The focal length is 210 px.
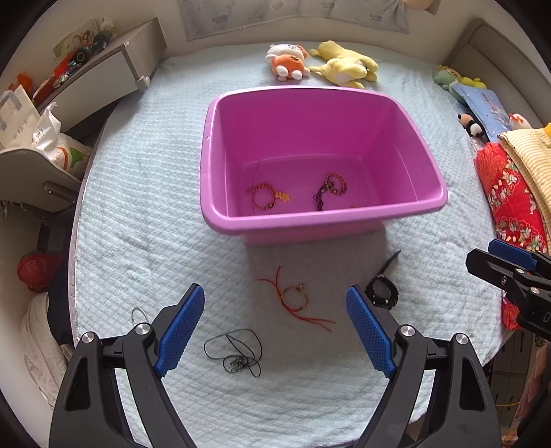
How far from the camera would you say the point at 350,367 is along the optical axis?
330mm

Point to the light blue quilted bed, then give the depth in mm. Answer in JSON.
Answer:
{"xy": [155, 207], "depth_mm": 425}

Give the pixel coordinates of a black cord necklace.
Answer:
[238, 352]

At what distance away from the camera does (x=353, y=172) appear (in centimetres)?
46.3

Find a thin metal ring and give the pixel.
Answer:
(139, 315)

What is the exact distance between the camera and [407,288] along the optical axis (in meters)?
0.375

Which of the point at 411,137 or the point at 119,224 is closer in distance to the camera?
the point at 411,137

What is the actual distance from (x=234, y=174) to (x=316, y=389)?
0.446 metres

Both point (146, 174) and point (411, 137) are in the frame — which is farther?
point (146, 174)

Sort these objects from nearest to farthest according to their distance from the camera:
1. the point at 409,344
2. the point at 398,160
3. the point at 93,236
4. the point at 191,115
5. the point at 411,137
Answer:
1. the point at 409,344
2. the point at 411,137
3. the point at 398,160
4. the point at 93,236
5. the point at 191,115

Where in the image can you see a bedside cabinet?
[103, 76]

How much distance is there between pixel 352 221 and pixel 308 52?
2.844 ft

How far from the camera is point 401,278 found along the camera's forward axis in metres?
0.383

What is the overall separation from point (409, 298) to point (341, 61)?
0.721 meters

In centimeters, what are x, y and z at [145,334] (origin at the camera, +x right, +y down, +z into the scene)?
(-5.5, 4.4, 6.9)

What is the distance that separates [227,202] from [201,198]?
7.2 cm

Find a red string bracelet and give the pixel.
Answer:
[296, 298]

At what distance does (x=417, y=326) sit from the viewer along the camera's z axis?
1.149ft

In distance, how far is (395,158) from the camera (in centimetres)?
35.5

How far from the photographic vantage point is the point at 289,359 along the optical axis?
0.337m

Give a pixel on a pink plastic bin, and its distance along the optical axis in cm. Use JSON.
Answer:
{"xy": [427, 203], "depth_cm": 23.6}

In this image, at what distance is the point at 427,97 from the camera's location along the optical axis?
61.0cm

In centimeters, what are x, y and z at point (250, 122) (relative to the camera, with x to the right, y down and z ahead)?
(-4.7, -20.2, 35.7)
